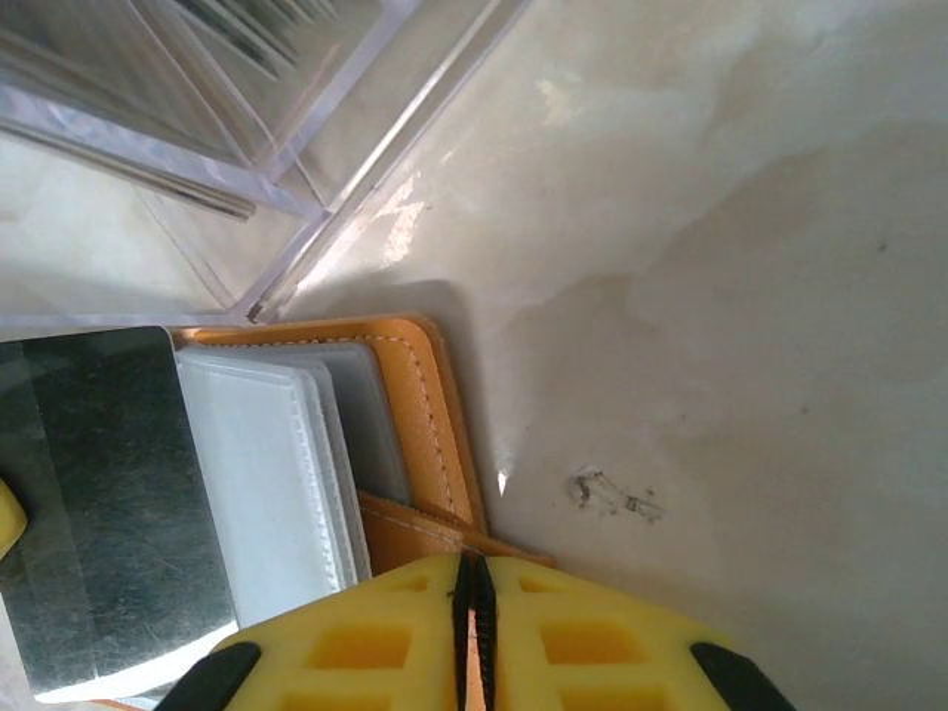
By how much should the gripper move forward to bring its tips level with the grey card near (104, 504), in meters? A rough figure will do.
Approx. 0.03 m.
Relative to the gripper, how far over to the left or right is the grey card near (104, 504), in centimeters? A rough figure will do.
8 cm to the left.
